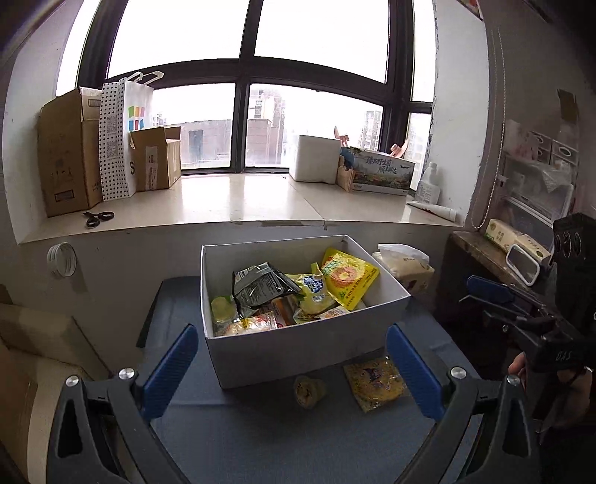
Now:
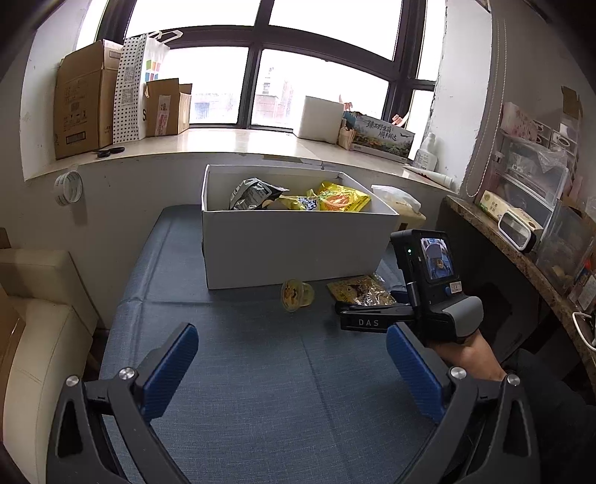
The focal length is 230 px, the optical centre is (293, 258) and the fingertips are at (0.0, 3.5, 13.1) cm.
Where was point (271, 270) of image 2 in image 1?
[283, 370]
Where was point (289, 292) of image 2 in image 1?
[302, 391]
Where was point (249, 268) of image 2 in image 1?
[261, 371]
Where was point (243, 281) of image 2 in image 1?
[255, 380]
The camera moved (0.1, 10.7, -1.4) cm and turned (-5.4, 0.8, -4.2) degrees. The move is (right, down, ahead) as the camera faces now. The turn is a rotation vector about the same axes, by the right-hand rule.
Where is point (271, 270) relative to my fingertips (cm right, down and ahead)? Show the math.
In image 1: (283, 370)
Lens distortion: too large to triangulate
Depth by eye ~ 31.7 cm
Right of the camera ~ -3.1 cm
Down from the camera ~ 1.8 cm
Offset = (right, down, depth) - fingertips = (-3.1, 1.8, 31.7) - (0.0, 3.5, 13.1) = (-3.1, -1.7, 18.6) cm
Would closing now pinch that exact spot? no
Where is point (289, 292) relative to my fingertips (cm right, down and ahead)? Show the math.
In image 1: (302, 391)
Lens distortion: too large to triangulate
Depth by eye ~ 30.3 cm
Right of the camera = (x - centre x) * depth / focal length = (289 - 293) * 30.3 / 230 = -0.5 cm
Down from the camera = (y - centre y) * depth / focal length = (292 - 258) * 30.3 / 230 = 4.5 cm
Offset = (right, down, depth) - fingertips = (-0.5, 4.5, 30.3) - (0.0, 3.5, 13.1) = (-0.5, 1.0, 17.2) cm
Would closing now pinch that exact spot? no
